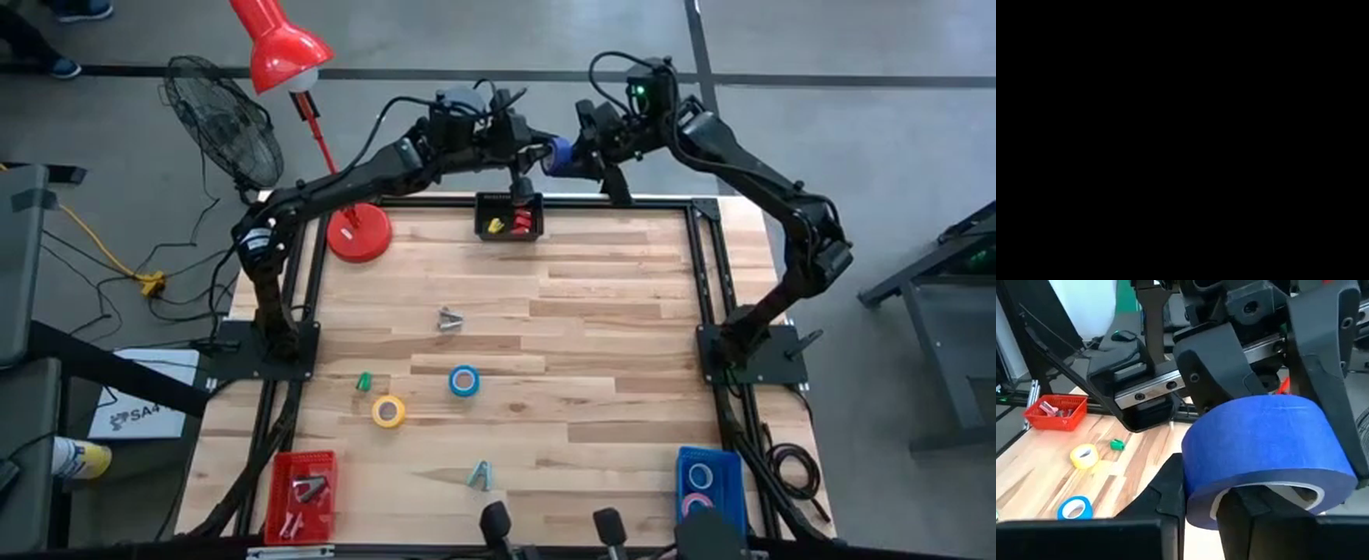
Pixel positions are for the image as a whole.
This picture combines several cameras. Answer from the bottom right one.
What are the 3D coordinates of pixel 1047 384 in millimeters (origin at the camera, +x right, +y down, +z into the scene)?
(-420, -109, 764)

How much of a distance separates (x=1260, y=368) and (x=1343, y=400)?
0.054m

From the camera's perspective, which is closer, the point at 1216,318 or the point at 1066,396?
the point at 1216,318

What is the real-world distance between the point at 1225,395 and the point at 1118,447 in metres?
0.559

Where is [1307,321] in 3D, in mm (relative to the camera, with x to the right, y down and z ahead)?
(53, -42, 108)

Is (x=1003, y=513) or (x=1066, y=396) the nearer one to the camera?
(x=1003, y=513)

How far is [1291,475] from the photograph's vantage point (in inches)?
2.91

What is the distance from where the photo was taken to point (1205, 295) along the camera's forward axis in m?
0.133

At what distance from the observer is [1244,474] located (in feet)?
0.236

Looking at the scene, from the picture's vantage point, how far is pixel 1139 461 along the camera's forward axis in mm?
607

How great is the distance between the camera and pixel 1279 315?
0.128 metres

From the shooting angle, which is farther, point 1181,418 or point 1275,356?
point 1181,418

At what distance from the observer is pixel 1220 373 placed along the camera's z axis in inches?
4.45

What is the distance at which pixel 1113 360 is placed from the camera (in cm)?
14.4

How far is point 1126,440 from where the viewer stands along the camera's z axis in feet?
2.200

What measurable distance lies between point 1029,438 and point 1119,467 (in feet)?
0.998

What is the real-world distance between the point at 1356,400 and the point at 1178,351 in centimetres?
281.6
